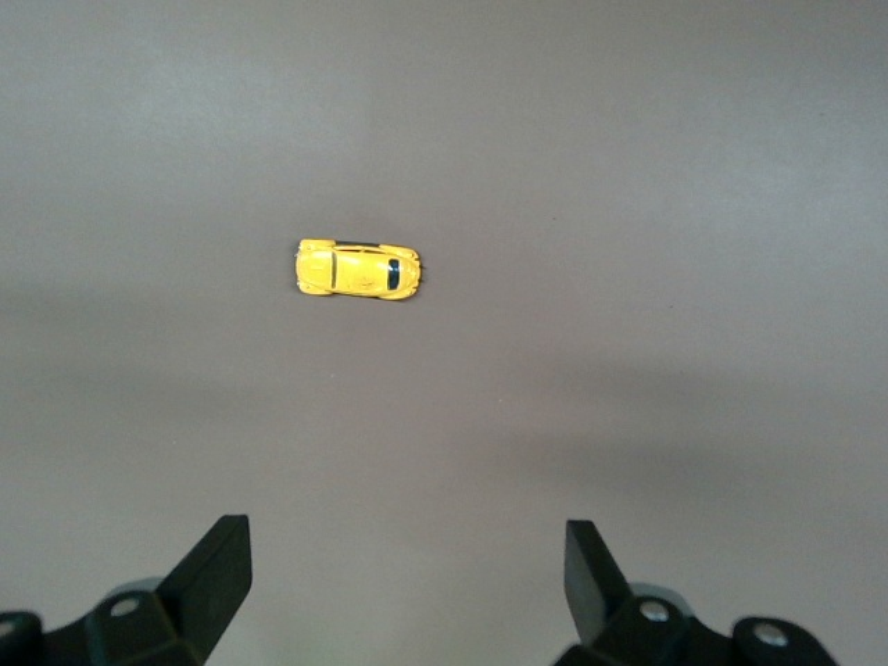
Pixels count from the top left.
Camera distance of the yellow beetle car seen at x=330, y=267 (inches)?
That's 17.6 inches.

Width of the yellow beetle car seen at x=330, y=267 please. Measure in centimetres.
4.3 centimetres, roughly.

